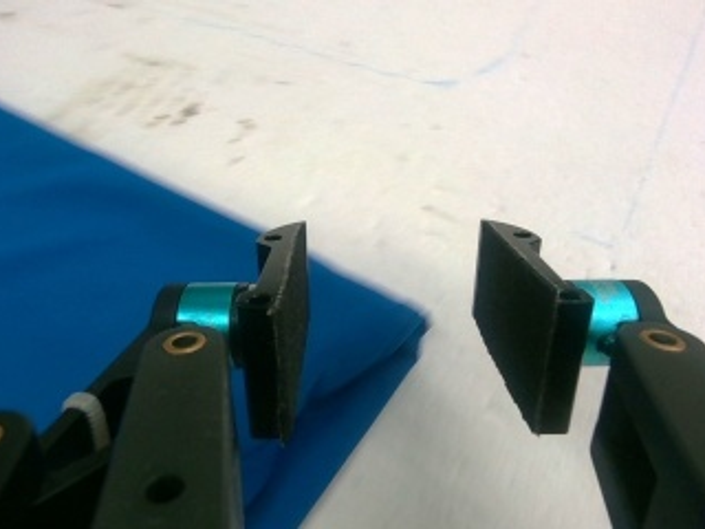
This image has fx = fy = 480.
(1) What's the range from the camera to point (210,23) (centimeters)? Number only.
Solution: 26.3
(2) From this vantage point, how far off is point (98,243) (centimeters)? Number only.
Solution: 18.2
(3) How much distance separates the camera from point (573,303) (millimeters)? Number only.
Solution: 77
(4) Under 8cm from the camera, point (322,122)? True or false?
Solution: false
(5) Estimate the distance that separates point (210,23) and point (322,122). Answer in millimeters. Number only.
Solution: 111
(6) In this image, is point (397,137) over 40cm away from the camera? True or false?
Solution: false
